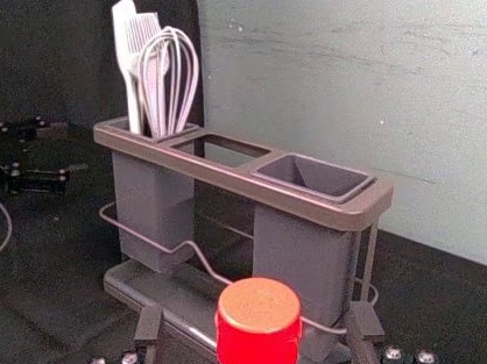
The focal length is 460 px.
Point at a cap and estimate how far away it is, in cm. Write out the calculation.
Location: (258, 316)
Endpoints: (217, 330), (301, 330)
Apparent size = 301 - 217 = 84 px
Physical size ≈ 2.8 cm
Distance = focal length * physical size / apparent size = 460 * 2.8 / 84 = 15.3 cm
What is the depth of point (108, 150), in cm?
78.7
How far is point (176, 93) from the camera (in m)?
0.352
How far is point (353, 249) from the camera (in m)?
0.287
